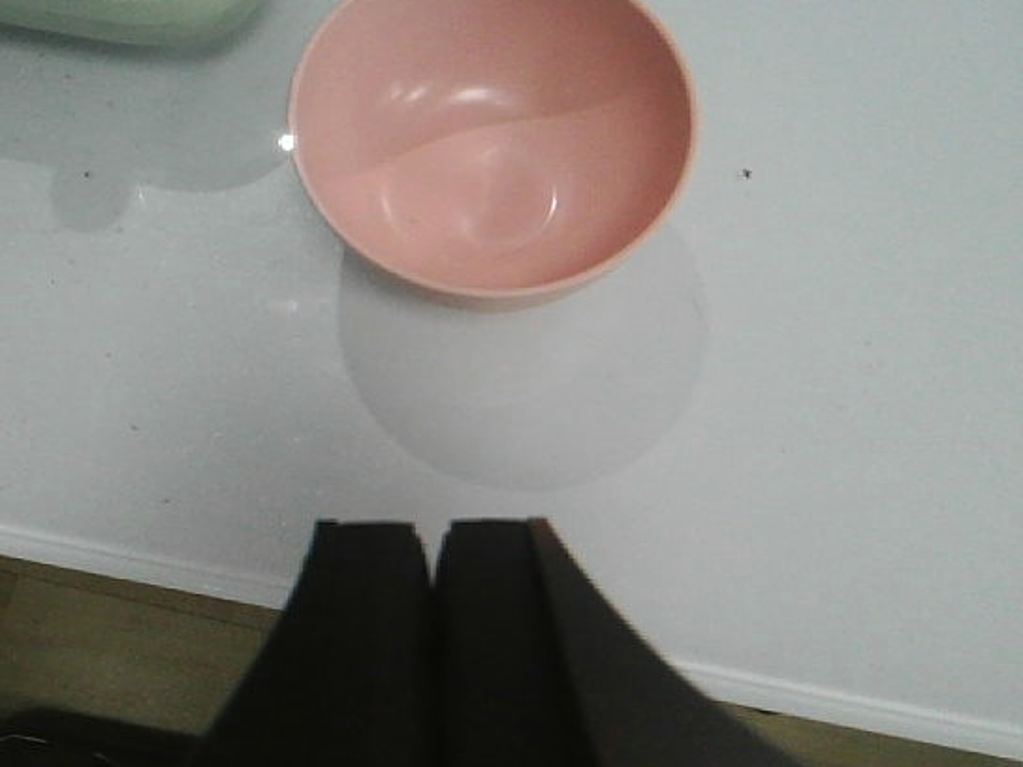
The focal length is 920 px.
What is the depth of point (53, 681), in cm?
104.0
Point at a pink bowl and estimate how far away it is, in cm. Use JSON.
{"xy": [489, 117], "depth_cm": 34.7}
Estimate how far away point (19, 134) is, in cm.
37.3
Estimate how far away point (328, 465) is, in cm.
32.4
